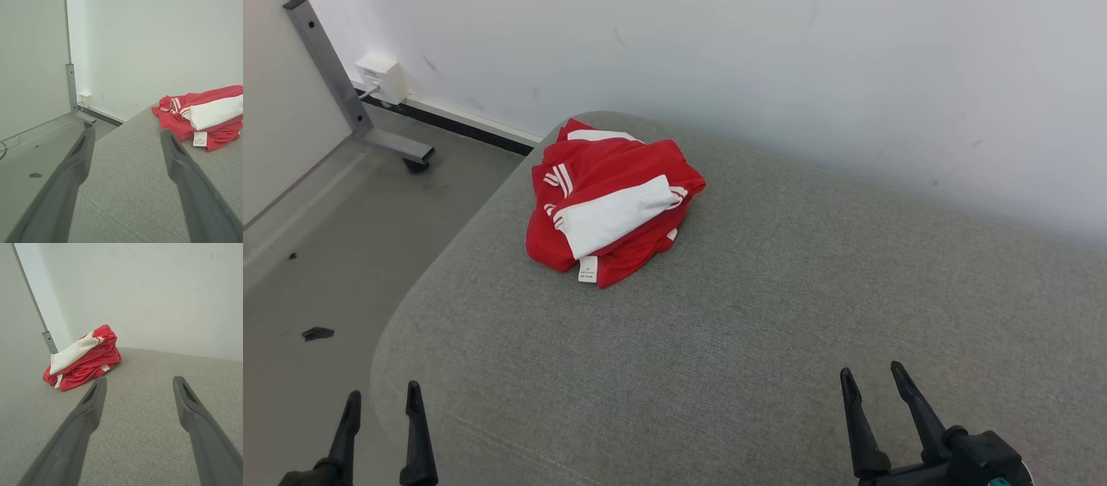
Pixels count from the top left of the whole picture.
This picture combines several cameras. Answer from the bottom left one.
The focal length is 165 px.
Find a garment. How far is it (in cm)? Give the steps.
Location: (82, 358)
Edges: (47, 382), (116, 342)
Apparent span = √((116 - 47)² + (382 - 342)²) = 80 px
Physical span ≈ 20.2 cm
Distance = focal length · physical span / apparent span = 165 · 20.2 / 80 = 41.7 cm
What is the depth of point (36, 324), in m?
1.029
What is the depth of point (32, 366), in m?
1.044
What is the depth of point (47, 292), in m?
1.068
